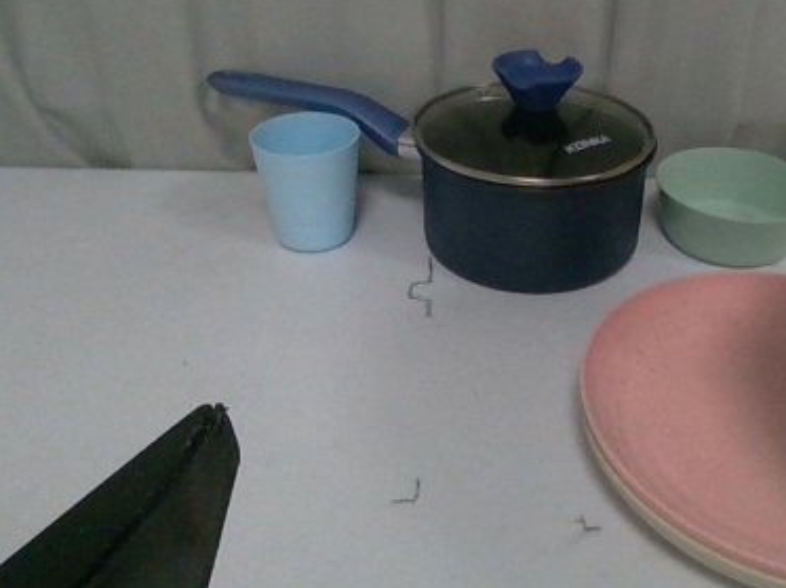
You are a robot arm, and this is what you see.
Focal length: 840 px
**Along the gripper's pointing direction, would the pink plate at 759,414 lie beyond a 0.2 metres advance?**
yep

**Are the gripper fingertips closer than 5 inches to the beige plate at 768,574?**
nope

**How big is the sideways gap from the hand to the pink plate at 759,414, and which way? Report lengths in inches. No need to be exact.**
From here, 6 inches to the right.

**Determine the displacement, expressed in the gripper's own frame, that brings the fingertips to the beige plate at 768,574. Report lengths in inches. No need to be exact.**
The gripper should go 4 inches to the right, 9 inches down and 6 inches forward.

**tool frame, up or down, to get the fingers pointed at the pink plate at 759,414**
In the gripper's frame, the vertical direction toward the pink plate at 759,414 is down.

